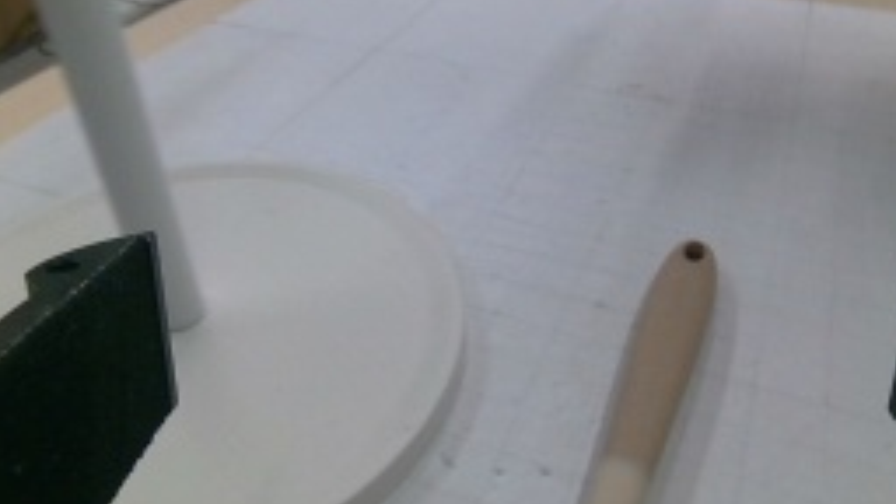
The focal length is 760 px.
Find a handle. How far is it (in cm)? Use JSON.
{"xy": [670, 327], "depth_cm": 26.6}
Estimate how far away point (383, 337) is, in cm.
26.7
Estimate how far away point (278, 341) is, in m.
0.267
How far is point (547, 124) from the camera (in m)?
0.409
